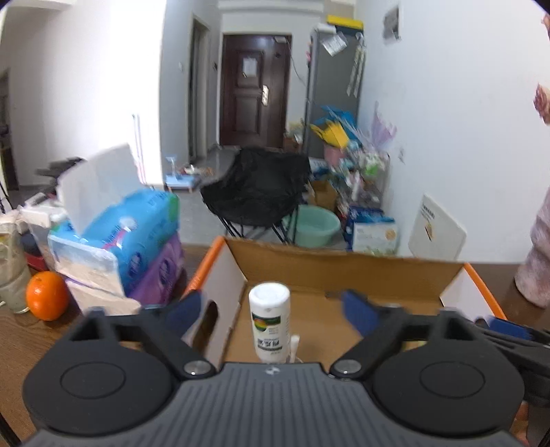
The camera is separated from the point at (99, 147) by 2.2 m.
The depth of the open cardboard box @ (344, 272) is 0.3 m.
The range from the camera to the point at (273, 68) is 3.7 m.
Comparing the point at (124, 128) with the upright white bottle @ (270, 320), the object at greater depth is the point at (124, 128).
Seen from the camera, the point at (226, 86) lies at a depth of 3.9 m.
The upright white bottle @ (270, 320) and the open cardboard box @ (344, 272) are 0.2 m apart.
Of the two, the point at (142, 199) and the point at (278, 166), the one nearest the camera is the point at (142, 199).
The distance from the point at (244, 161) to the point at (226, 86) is 3.2 m.
